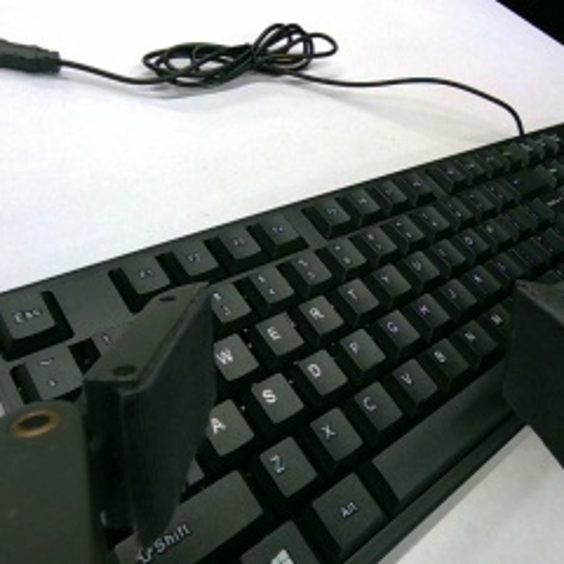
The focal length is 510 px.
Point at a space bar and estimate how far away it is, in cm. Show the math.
Pixel: (440, 440)
Edges: (428, 419), (459, 457)
Size in the image = √((459 − 428)² + (457 − 419)²) = 49 px
Real size ≈ 1.6 cm
Distance = focal length × real size ÷ size in the image = 510 × 1.6 ÷ 49 = 16.7 cm
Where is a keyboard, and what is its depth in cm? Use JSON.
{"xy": [360, 278], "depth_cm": 21.0}
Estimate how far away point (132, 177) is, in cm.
23.4
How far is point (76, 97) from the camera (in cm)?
25.9
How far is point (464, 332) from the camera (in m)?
0.202
